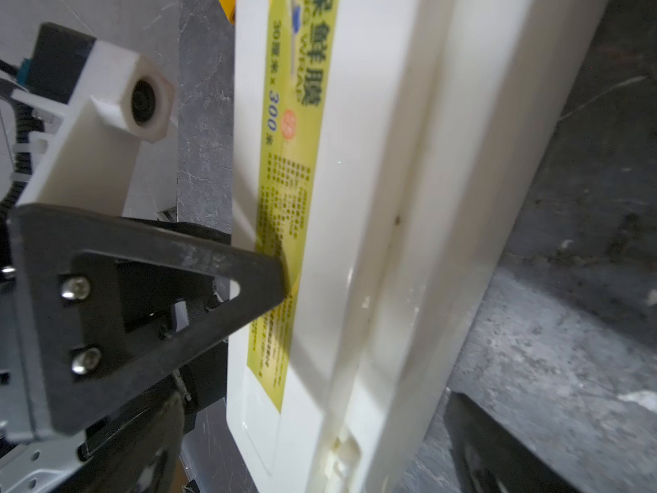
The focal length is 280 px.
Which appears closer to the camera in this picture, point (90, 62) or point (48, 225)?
point (48, 225)

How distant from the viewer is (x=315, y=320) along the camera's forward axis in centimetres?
9.9

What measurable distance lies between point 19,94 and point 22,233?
76 mm

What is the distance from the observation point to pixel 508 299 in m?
0.137

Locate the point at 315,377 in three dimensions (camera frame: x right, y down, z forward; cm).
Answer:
(-0.5, 4.5, 10.3)

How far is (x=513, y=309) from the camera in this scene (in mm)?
136

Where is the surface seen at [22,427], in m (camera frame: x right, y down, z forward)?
(-0.093, 0.051, 0.082)

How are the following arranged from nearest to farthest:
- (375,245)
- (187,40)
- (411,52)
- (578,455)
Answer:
(411,52) < (375,245) < (578,455) < (187,40)

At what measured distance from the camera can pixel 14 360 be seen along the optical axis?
0.267 feet

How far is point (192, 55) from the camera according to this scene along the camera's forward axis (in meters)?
0.332

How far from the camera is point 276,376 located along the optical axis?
12.2 centimetres

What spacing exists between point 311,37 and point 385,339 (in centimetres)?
8.9

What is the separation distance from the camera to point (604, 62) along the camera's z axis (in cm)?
10.4

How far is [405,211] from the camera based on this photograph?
0.258ft

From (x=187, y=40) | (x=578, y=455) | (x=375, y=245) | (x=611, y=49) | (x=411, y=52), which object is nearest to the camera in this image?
(x=411, y=52)

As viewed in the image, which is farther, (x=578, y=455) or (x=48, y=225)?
(x=578, y=455)

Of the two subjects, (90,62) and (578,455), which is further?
(578,455)

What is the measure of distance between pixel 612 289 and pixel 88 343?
0.191 metres

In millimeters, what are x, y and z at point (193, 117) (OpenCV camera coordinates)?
(-176, -157, 356)

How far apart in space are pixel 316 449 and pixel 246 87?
0.135 meters

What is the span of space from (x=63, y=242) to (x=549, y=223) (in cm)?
17.8

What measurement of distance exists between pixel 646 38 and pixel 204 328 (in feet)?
0.593

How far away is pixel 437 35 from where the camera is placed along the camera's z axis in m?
0.061
